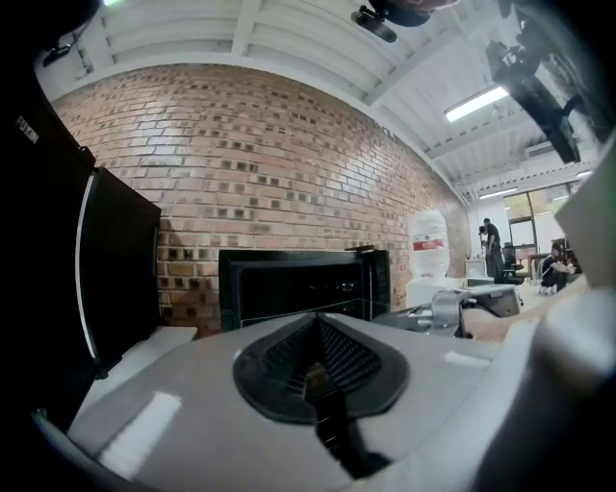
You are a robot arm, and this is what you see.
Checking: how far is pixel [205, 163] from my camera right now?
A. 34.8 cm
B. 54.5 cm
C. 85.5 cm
B
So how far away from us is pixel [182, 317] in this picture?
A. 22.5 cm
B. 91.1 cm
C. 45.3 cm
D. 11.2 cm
C
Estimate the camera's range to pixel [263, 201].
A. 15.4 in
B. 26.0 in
B
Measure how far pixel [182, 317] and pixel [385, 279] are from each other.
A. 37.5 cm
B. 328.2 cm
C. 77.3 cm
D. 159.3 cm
C
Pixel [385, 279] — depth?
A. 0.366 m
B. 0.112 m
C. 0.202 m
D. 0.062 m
A
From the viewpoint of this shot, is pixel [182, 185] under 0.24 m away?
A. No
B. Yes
A
